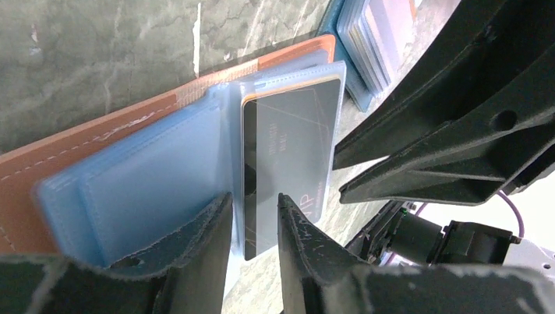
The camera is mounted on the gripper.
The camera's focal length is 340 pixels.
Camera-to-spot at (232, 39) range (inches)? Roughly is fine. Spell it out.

Five inches

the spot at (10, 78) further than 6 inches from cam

No

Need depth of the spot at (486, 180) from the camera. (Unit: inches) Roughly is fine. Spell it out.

Seven inches

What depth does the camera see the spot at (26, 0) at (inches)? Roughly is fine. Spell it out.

Three inches

